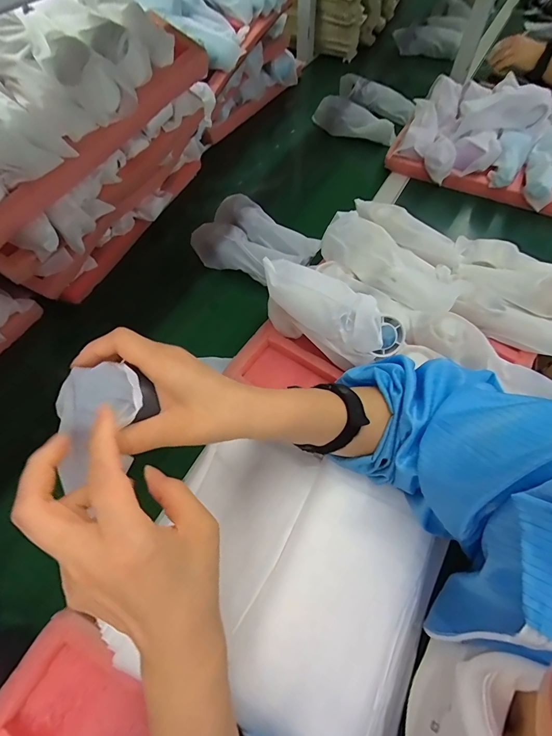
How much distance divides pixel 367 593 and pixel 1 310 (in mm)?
588

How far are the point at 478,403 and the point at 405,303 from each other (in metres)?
0.216

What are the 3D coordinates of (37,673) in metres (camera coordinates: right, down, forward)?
(-0.221, 0.283, 0.329)

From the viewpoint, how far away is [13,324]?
0.522 meters

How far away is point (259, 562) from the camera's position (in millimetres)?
349

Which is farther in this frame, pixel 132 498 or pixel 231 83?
pixel 231 83

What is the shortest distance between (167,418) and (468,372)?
28.5cm

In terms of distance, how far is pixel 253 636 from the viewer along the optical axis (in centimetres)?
31.5

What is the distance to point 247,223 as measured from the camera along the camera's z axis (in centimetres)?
59.7

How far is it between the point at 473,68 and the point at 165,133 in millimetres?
773

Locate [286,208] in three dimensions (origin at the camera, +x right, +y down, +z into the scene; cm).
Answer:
(3.6, -53.9, 120.3)

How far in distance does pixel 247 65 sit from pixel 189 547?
95.0 cm

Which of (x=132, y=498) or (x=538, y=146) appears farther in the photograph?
(x=538, y=146)

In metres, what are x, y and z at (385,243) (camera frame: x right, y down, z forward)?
(0.156, -0.177, 0.506)

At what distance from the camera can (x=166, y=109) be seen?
1.783 feet

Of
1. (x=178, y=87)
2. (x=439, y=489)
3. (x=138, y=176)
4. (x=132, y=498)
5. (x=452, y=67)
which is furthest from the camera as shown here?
(x=452, y=67)

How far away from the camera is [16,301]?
52.3cm

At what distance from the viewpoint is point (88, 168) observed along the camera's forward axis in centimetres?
47.4

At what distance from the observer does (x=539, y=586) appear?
0.640 feet

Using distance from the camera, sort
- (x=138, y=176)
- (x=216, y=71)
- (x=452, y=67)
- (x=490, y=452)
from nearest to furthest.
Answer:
(x=490, y=452)
(x=138, y=176)
(x=216, y=71)
(x=452, y=67)

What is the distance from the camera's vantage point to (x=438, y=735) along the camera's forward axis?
25.1 centimetres

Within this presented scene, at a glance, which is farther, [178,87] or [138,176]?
[138,176]

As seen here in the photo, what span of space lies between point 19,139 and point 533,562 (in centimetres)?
60.3
